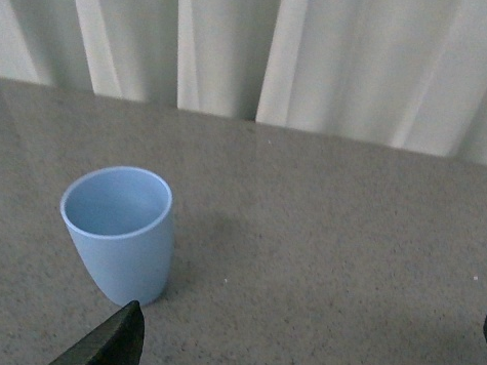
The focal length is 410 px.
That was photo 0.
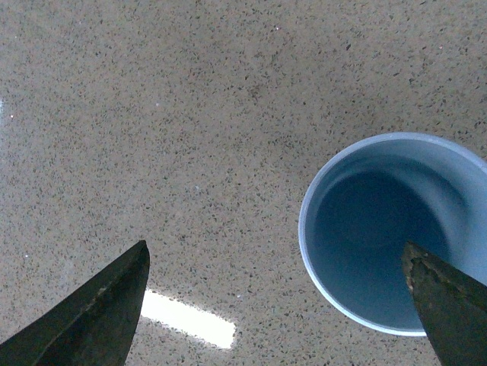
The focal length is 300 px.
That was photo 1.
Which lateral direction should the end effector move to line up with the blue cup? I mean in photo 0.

left

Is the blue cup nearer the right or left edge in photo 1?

right

